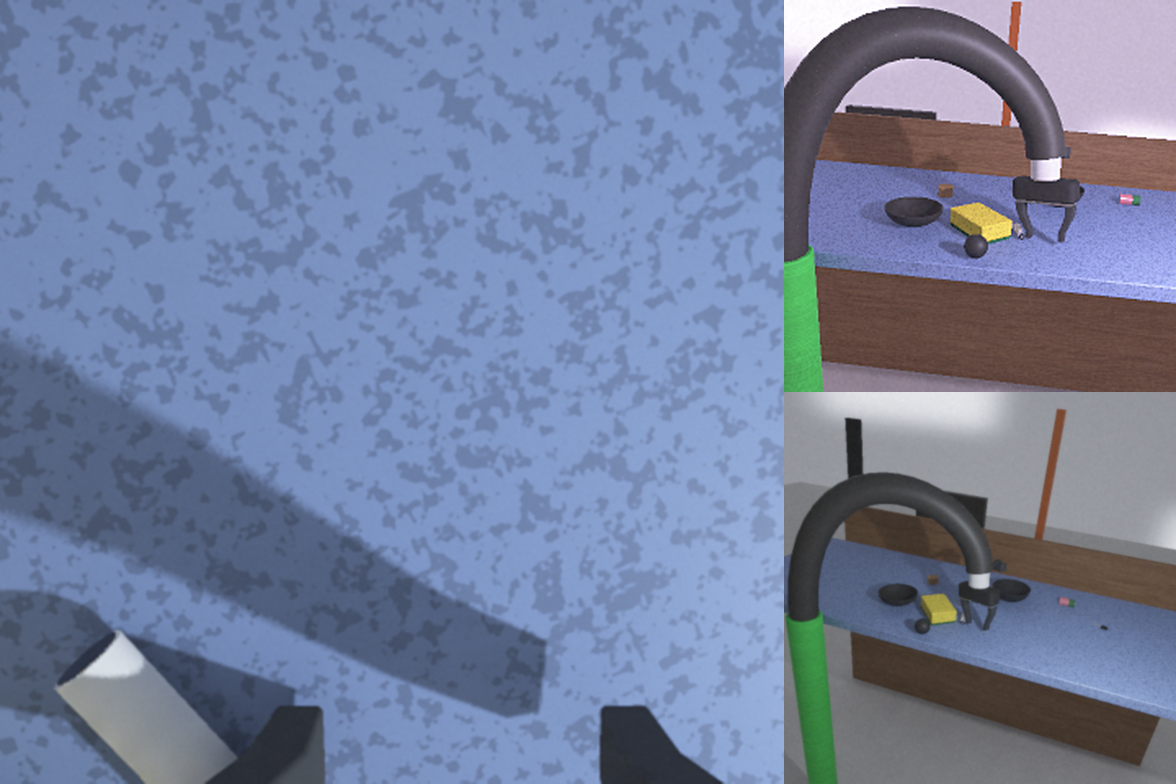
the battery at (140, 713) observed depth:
14.1 centimeters
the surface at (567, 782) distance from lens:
16.4 centimeters
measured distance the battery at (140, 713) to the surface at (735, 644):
12.3 centimeters
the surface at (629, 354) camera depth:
14.9 centimeters
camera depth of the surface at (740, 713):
16.4 centimeters
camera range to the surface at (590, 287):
14.7 centimeters
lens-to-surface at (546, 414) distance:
15.0 centimeters
